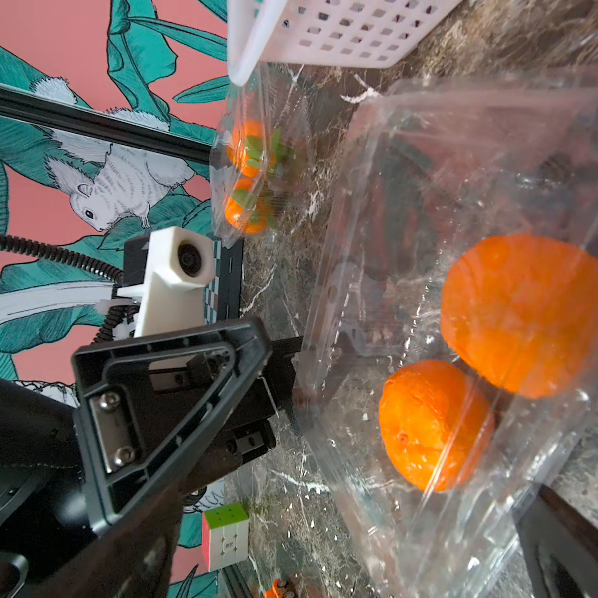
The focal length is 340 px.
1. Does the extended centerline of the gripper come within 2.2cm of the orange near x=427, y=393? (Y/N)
N.
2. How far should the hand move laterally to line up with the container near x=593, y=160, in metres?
Right by 0.097m.
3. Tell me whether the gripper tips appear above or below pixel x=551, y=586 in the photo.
Above.
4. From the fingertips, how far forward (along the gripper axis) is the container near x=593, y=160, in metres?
0.083m.
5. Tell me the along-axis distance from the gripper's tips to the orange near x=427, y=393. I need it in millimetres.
56mm.
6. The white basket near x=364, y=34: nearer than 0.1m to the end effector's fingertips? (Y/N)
N.
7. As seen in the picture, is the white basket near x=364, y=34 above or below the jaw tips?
Above.
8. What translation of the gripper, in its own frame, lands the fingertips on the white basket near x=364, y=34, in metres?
Right by 0.007m / up by 0.133m / forward by 0.173m.
